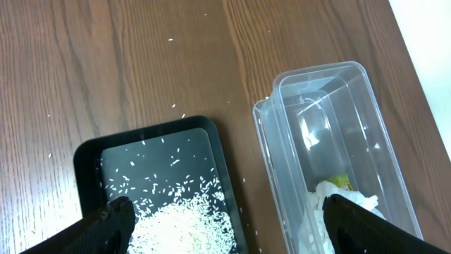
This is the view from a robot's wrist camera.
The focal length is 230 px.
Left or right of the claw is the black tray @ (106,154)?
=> Left
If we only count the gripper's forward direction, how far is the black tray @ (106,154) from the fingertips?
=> 20.3 centimetres
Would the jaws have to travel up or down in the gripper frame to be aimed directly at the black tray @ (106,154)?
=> Down
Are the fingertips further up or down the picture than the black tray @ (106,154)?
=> Down
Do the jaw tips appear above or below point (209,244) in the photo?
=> Above
